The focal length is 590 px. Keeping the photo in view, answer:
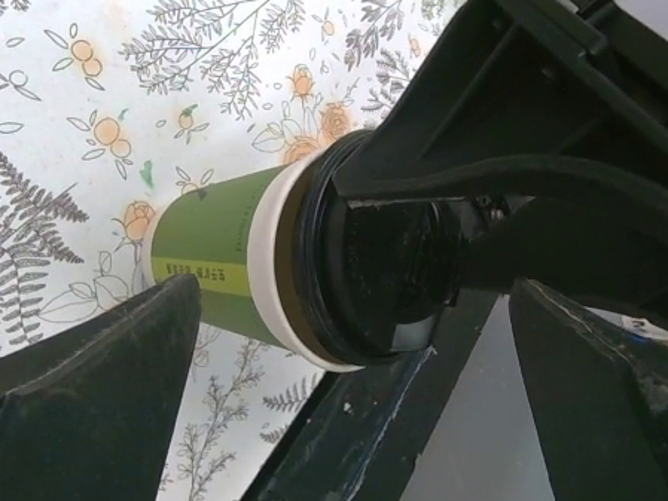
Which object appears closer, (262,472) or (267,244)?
(267,244)

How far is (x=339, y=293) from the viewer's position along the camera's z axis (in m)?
0.199

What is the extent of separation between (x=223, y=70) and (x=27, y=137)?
0.365ft

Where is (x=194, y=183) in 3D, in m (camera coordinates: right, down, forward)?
(-0.072, -0.035, 0.305)

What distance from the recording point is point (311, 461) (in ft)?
1.233

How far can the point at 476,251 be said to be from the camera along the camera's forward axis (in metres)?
0.244

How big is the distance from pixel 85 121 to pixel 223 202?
0.081 meters

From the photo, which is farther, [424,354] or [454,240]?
[424,354]

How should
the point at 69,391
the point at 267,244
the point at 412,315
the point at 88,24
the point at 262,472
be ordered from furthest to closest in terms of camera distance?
the point at 262,472 > the point at 88,24 > the point at 412,315 > the point at 267,244 > the point at 69,391

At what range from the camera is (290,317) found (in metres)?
0.203

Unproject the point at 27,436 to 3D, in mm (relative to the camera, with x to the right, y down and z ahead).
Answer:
(-39, 24, 77)

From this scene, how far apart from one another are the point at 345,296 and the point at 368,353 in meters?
0.027

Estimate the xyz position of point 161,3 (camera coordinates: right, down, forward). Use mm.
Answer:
(-86, -123, 288)

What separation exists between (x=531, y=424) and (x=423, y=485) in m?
0.206

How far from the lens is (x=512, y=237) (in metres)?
0.236

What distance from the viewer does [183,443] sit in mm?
303

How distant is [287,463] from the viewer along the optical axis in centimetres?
36.1

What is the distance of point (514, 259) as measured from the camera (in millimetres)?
232

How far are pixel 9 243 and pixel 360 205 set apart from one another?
0.489 ft

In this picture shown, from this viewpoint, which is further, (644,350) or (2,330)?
(2,330)

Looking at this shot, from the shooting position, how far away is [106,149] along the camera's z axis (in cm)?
27.0

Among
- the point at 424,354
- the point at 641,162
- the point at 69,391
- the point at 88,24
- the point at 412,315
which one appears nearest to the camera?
the point at 69,391

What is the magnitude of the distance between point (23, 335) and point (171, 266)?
0.212ft
